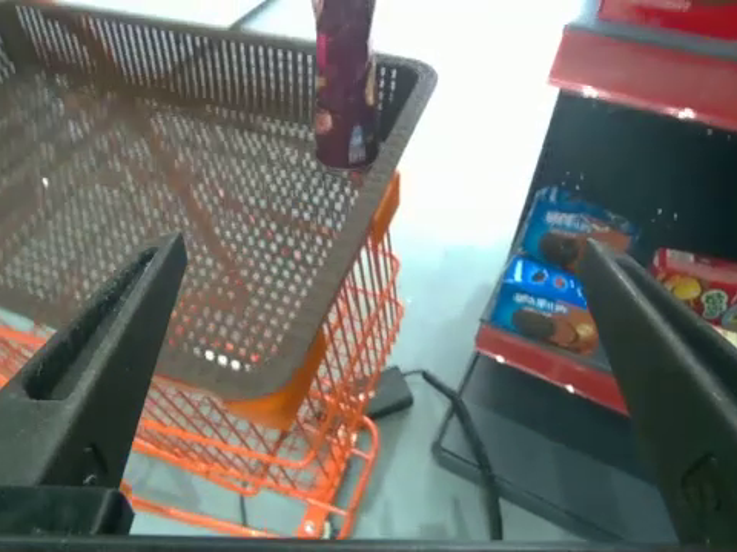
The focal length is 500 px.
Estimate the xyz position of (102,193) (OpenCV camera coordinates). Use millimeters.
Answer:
(-268, -82, 498)

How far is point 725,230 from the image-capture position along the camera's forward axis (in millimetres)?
678

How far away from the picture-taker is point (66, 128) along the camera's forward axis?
1.825 feet

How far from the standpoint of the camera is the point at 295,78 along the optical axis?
0.52 meters

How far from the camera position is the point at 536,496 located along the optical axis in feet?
3.02

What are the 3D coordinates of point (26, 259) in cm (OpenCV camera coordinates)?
(-30.9, -1.4, 44.2)

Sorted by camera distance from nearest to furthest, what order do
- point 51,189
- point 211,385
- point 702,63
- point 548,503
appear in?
point 211,385 < point 702,63 < point 51,189 < point 548,503

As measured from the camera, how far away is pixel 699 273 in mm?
657

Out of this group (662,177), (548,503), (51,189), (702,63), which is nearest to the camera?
(702,63)

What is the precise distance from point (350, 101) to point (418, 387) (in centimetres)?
80.2

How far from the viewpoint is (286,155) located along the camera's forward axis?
20.97 inches

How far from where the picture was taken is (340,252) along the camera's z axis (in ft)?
1.09

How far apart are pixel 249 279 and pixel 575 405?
82.3 centimetres

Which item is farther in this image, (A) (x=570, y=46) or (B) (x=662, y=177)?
(B) (x=662, y=177)

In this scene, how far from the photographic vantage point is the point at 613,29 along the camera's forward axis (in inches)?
15.90

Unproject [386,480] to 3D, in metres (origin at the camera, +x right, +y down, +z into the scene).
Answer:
(0.034, 0.405, 1.001)

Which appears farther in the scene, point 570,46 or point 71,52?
point 71,52

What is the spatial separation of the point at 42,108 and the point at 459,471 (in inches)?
35.41

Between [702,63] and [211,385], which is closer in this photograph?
[211,385]

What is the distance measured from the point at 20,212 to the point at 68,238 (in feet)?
0.22

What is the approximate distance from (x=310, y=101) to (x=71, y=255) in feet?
0.90

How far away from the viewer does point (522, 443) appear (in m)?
0.98

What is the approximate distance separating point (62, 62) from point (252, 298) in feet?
1.42
